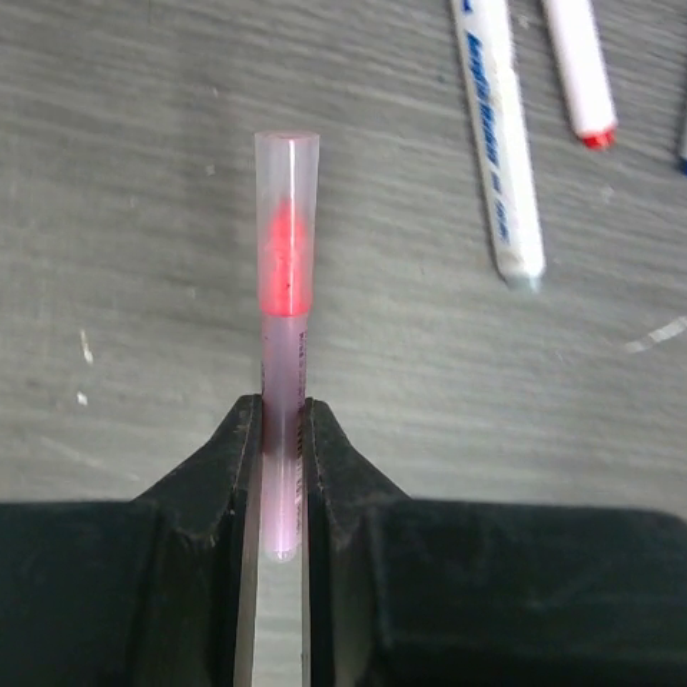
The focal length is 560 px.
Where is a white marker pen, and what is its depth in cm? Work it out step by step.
Position in the image: (483, 20)
Edge pixels: (479, 147), (525, 140)
Apparent size = sqrt((525 - 479)^2 + (147 - 140)^2) = 47 px
True size ≈ 1.2 cm
Distance from the camera = focal length * true size / apparent size = 560 * 1.2 / 47 = 14.3 cm
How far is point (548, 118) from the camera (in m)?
0.155
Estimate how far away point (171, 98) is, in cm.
14.2
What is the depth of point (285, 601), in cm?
21.5
